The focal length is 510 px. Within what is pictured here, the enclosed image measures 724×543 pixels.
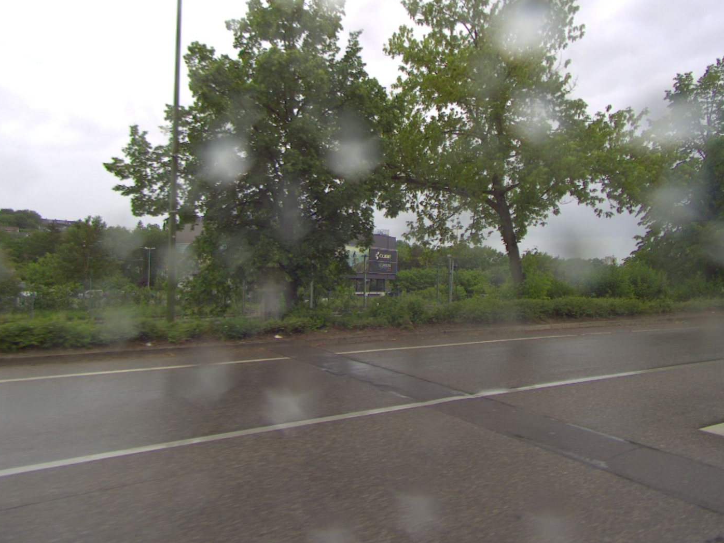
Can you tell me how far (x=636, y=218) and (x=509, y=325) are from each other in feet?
44.5

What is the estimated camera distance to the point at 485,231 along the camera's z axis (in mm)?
18740

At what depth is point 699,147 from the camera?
1996 cm

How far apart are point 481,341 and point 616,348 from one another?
93.9 inches

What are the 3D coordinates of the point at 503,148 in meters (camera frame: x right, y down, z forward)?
(3.73, -3.13, 13.85)

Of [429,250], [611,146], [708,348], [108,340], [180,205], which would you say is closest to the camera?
[108,340]

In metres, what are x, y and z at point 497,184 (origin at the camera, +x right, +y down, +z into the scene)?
(4.16, -2.61, 16.19)

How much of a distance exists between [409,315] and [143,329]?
240 inches

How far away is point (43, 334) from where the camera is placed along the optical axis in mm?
7671

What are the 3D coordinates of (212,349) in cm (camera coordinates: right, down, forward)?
(-257, 128, 861)

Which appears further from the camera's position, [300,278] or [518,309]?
[518,309]

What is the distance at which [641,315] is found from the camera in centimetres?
1563

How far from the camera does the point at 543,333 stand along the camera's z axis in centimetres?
1162

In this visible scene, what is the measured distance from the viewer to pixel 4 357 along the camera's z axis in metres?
6.94

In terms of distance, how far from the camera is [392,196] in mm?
12574

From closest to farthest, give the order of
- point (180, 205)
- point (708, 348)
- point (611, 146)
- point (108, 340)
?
point (108, 340) < point (708, 348) < point (180, 205) < point (611, 146)

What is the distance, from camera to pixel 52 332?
7805mm

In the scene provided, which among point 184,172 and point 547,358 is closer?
point 547,358

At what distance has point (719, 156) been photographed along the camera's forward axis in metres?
19.8

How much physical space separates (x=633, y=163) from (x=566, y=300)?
153 inches

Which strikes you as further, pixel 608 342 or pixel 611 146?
pixel 611 146

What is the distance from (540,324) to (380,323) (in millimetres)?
4398

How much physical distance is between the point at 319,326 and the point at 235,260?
2.28m
